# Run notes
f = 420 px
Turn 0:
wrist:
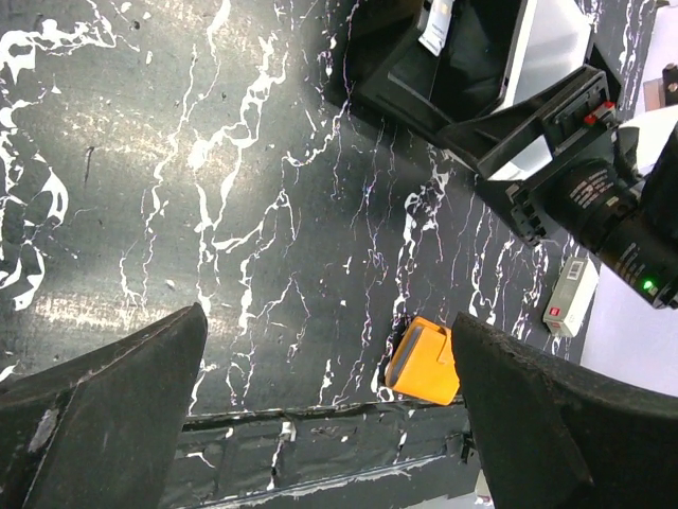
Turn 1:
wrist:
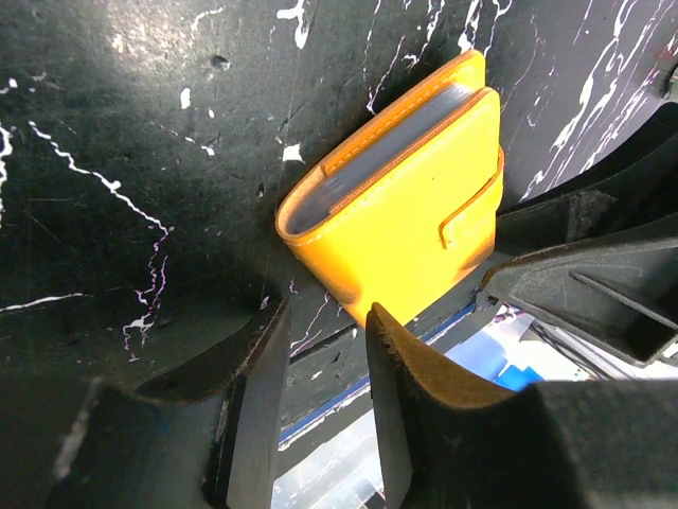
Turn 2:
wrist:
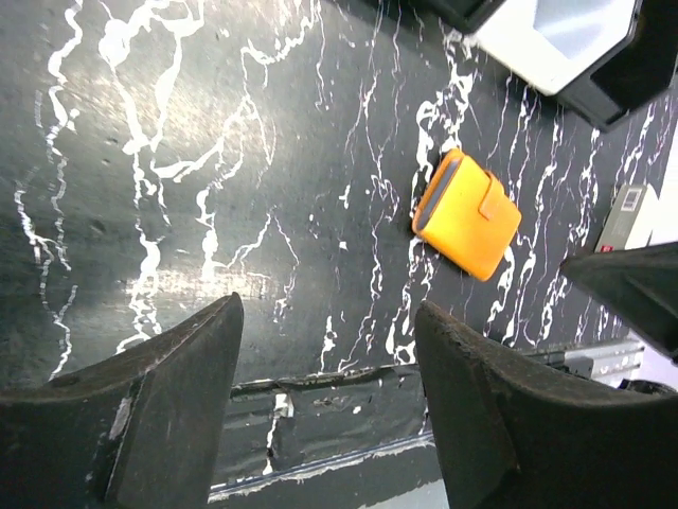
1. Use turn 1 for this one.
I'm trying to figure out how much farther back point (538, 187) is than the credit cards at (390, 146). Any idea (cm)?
16.2 cm
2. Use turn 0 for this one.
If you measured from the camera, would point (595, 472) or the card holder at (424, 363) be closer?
point (595, 472)
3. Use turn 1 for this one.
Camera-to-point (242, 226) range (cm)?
11.4 cm
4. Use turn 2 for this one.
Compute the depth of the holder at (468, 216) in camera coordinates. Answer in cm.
34.0 cm
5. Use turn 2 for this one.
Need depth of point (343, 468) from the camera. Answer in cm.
33.6 cm
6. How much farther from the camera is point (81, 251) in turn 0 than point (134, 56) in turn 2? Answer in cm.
4.0 cm
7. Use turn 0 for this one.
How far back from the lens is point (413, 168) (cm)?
40.9 cm
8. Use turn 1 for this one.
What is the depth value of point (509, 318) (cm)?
48.3 cm
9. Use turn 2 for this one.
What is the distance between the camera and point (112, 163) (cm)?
20.7 cm
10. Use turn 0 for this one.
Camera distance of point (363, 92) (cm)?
32.7 cm
